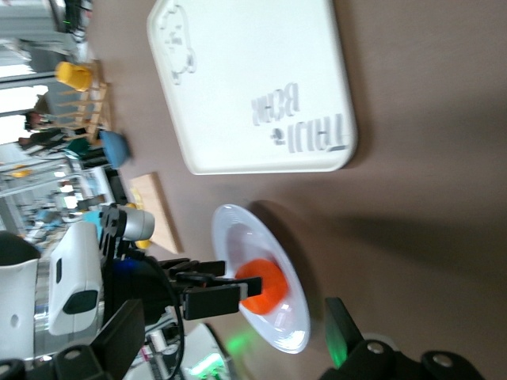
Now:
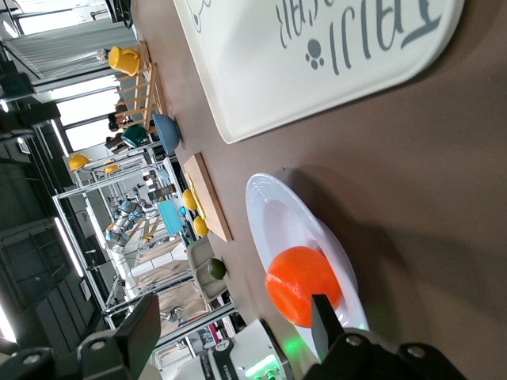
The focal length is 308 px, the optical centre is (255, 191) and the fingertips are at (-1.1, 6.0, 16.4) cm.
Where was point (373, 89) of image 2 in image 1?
[314, 170]
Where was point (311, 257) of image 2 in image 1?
[268, 265]
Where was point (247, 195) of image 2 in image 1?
[214, 218]
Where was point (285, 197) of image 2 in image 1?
[252, 223]
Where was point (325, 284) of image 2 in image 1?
[277, 286]
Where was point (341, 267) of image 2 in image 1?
[291, 273]
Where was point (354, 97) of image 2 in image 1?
[302, 170]
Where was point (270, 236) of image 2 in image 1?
[231, 250]
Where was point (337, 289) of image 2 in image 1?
[286, 289]
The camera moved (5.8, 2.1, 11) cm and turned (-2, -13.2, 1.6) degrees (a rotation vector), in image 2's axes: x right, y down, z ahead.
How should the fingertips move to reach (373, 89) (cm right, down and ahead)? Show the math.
Same point in image 1: (314, 170)
Lens distortion: small
With the camera's turn undone = (314, 170) rotated by (2, 13.2, -1.6) degrees = (392, 154)
Disparity in y = 154 - 89 = 65 px
Pixels from centre = 154 - 191 = -37 px
Depth = (focal length * move down - pixels from centre * move ahead) / disparity = (308 * 2.1 - (-37) * 11) / 65 = (646.8 - (-407)) / 65 = 1053.8 / 65 = 16.2 cm
Right of the camera = (x - centre x) * depth / focal length = (373 - 255) * 16.2 / 308 = 6.2 cm
Down from the camera = (y - centre y) * depth / focal length = (89 - 191) * 16.2 / 308 = -5.4 cm
From the fingertips = (right, down, depth) - fingertips = (6.2, -5.4, 16.2) - (-1.1, 6.0, 16.4) = (7.3, -11.4, -0.2) cm
Would closing now pinch that exact spot? no
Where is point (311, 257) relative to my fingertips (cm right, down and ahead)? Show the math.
Same point in image 1: (268, 265)
Lens distortion: small
With the camera's turn undone = (268, 265) rotated by (2, 13.2, -1.6) degrees = (343, 255)
Disparity in x = 343 - 311 = 32 px
Pixels from centre = 343 - 255 = 88 px
Depth = (focal length * move right - pixels from centre * move ahead) / disparity = (308 * 5.8 - 88 * 11) / 32 = (1786.4 - 968) / 32 = 818.4 / 32 = 25.6 cm
Right of the camera = (x - centre x) * depth / focal length = (311 - 255) * 25.6 / 308 = 4.7 cm
Down from the camera = (y - centre y) * depth / focal length = (257 - 191) * 25.6 / 308 = 5.5 cm
From the fingertips = (right, down, depth) - fingertips = (4.7, 5.5, 25.6) - (-1.1, 6.0, 16.4) = (5.8, -0.5, 9.2) cm
Would closing now pinch that exact spot? no
